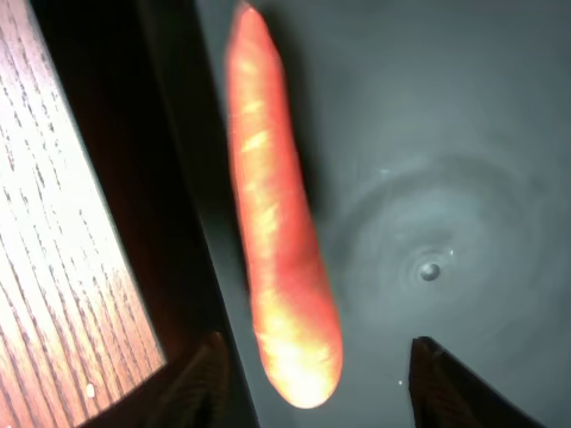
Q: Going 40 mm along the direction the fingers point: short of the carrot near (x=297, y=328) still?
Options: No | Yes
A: No
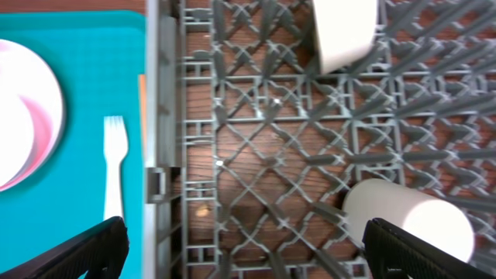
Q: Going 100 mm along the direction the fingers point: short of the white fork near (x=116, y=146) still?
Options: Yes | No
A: Yes
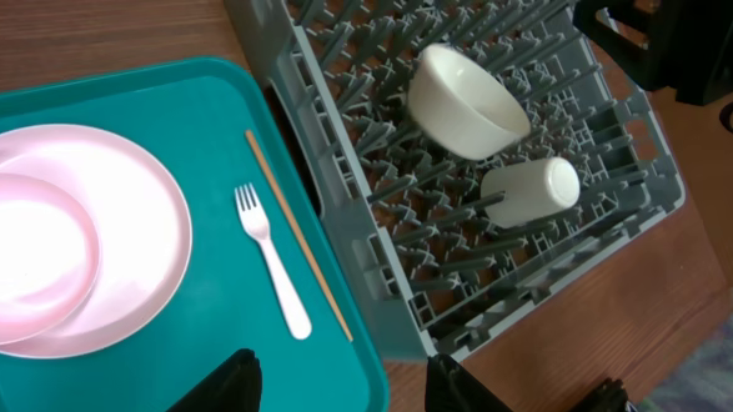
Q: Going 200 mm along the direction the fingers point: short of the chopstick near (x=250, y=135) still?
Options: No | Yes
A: Yes
